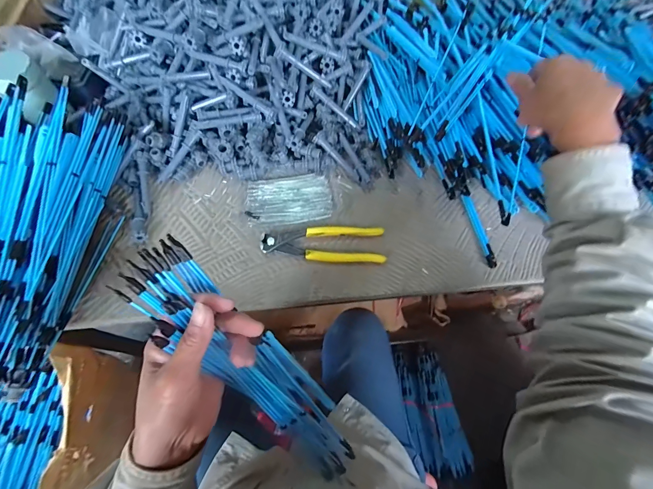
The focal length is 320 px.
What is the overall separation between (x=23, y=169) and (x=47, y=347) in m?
0.20

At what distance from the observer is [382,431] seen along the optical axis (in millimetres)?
514

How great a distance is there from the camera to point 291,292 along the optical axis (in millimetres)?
415

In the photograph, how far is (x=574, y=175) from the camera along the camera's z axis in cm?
27.9

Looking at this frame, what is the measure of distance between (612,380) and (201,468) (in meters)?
0.55

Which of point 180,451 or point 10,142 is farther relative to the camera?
point 10,142

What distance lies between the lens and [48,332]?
0.37 m

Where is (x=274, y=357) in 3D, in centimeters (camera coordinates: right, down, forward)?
(-5.0, 11.0, 31.2)

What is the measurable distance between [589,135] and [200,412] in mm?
397

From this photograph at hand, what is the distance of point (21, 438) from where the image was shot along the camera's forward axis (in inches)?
19.83

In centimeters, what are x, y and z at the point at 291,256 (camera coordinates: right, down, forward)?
(-4.8, 1.6, 43.9)

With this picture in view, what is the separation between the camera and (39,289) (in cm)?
35.5

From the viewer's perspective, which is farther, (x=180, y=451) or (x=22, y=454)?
(x=22, y=454)

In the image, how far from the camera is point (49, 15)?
0.55m

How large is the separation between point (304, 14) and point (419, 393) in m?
0.97

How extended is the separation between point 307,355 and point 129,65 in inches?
35.74

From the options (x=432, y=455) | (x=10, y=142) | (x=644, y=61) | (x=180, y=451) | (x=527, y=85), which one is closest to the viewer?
(x=180, y=451)

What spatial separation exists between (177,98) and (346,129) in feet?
0.83

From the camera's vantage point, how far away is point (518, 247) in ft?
1.46

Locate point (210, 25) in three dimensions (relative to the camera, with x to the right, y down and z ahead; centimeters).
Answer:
(-16.4, -30.9, 45.4)

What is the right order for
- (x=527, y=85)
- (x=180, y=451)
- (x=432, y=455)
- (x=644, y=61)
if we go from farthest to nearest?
(x=432, y=455) > (x=644, y=61) > (x=527, y=85) > (x=180, y=451)

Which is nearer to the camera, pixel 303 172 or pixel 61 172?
pixel 61 172

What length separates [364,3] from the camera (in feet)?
1.74
